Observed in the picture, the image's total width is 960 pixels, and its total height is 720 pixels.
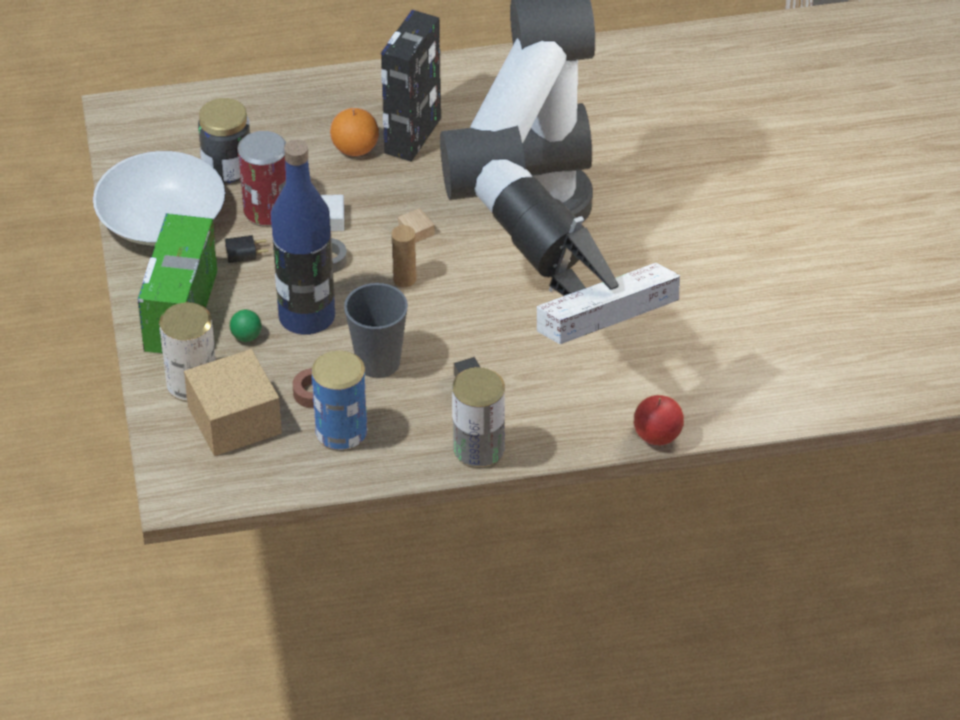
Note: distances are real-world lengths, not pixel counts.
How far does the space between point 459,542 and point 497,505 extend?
0.09 metres

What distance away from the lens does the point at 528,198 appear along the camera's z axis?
3.87 m

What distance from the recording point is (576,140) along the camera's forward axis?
409.6 centimetres

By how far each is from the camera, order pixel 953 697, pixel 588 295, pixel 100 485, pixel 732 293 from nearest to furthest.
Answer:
1. pixel 588 295
2. pixel 732 293
3. pixel 953 697
4. pixel 100 485

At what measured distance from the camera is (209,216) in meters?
4.18

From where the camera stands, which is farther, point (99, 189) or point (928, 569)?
point (928, 569)

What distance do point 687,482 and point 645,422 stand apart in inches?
35.47

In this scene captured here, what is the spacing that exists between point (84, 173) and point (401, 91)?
1204 mm

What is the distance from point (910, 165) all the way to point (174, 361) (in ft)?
3.56

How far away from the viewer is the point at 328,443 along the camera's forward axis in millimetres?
3910

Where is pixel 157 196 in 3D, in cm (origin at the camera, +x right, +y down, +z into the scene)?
(-44.3, -22.5, 423.4)

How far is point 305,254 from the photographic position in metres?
3.95

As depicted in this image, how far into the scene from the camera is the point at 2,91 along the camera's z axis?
5.40 meters

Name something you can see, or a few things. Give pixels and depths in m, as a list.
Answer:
- jar (223,136): 4.192 m

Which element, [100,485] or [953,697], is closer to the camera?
[953,697]

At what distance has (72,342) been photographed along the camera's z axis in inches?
196.17

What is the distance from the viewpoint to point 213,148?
420.5 cm

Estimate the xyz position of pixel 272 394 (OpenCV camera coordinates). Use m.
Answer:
(-0.262, 0.044, 3.891)
